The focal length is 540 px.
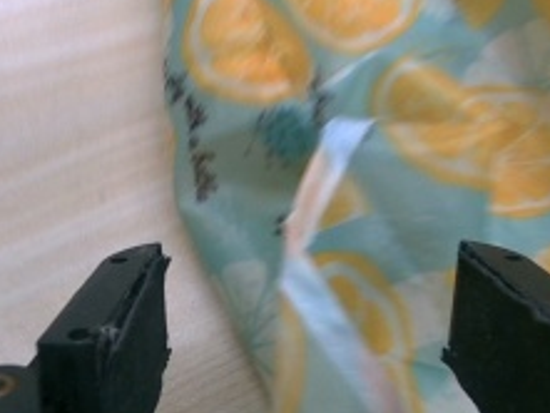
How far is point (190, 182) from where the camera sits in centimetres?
15.3

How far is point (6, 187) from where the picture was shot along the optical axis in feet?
0.483

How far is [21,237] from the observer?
0.464 ft

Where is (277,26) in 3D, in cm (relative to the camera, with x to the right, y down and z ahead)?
(0.1, -5.8, 17.8)

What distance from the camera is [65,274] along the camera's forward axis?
139 mm

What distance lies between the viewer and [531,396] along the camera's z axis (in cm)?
7.3

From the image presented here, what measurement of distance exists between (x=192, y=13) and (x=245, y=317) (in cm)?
9.7

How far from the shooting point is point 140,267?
88 mm

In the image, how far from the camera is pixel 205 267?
139 mm

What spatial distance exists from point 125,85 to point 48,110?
2.4 centimetres

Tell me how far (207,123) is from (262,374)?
74 millimetres

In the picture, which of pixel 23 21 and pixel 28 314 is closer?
pixel 28 314

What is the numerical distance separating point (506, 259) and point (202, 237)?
7.5 cm

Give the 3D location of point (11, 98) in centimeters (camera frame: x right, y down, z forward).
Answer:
(-7.8, -3.2, 16.1)

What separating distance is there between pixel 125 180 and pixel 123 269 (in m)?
0.071

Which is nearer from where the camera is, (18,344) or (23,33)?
(18,344)

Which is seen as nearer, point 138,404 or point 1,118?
point 138,404

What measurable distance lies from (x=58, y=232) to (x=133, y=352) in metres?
0.077

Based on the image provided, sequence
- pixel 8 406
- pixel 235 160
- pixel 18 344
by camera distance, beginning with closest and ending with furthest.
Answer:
pixel 8 406 < pixel 18 344 < pixel 235 160

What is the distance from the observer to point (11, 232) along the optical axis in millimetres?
142

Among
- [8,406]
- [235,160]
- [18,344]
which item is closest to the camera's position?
[8,406]

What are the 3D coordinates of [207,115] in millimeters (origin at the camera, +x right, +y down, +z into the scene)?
(-20, -27, 161)

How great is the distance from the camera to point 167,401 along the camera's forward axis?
128 mm
